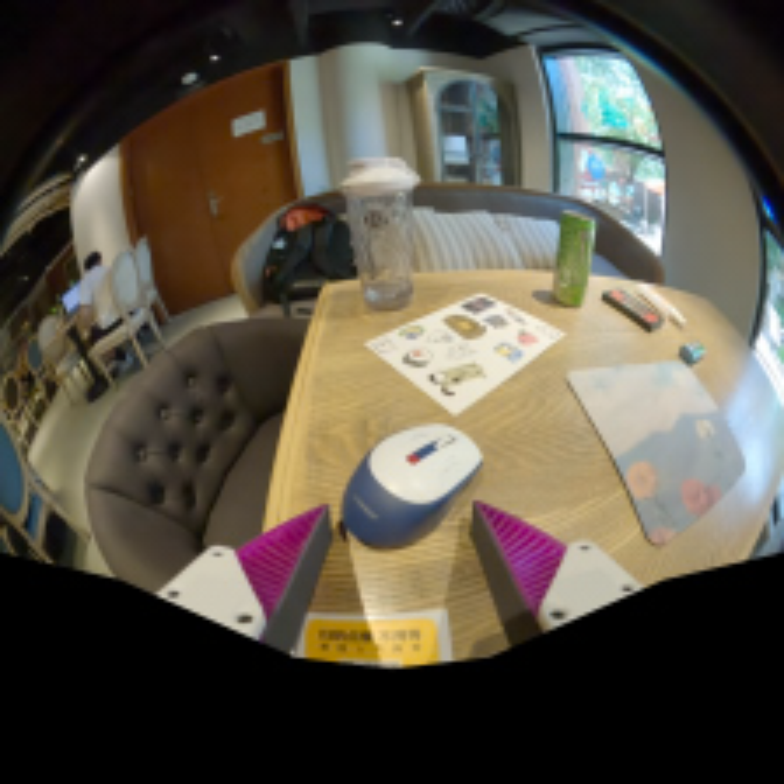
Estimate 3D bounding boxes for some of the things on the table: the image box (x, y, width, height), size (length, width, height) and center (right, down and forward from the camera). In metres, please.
1. blue and white mouse: [343, 424, 140, 126]; [0.103, 0.061, 0.036]; [0.014, 0.065, 0.205] m

